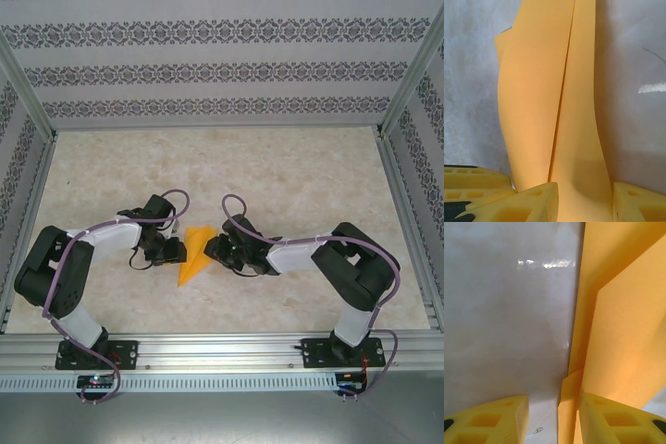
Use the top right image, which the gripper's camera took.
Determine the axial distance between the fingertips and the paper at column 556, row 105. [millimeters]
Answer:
approx. 20 millimeters
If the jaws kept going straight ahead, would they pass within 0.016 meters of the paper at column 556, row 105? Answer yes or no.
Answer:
no
